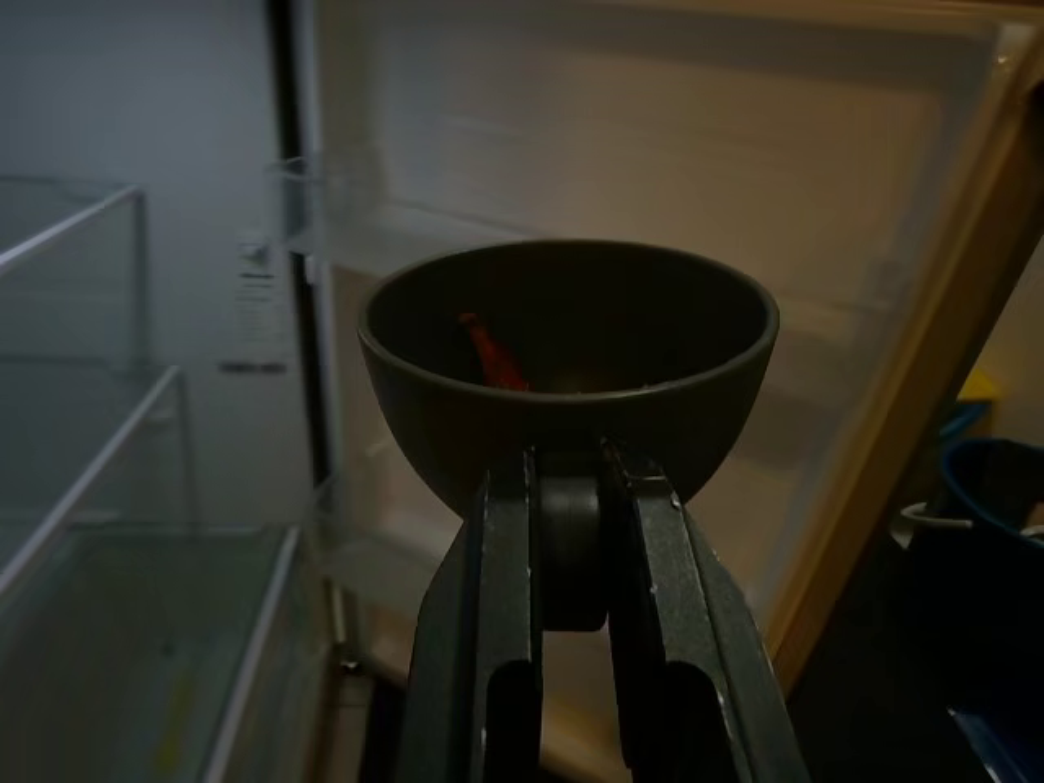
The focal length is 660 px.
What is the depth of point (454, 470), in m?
0.12
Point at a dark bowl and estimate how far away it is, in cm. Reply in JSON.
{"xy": [640, 343], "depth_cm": 18.2}
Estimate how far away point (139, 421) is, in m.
0.56
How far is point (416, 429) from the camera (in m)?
0.12
